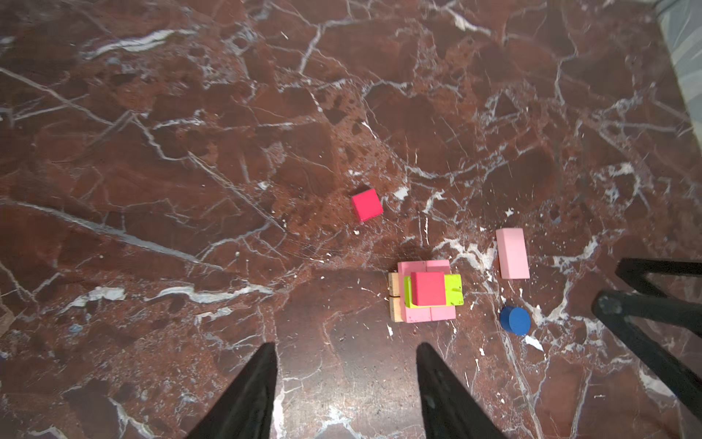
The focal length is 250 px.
From the fingertips, the distance to the pink bar at (510, 236) comes to 12.2 inches.
Taken left-right from the claw, the red cube at (427, 282) is located 3.1 inches to the right.
The distance from the camera to the red cube at (427, 282) is 9.6 inches.
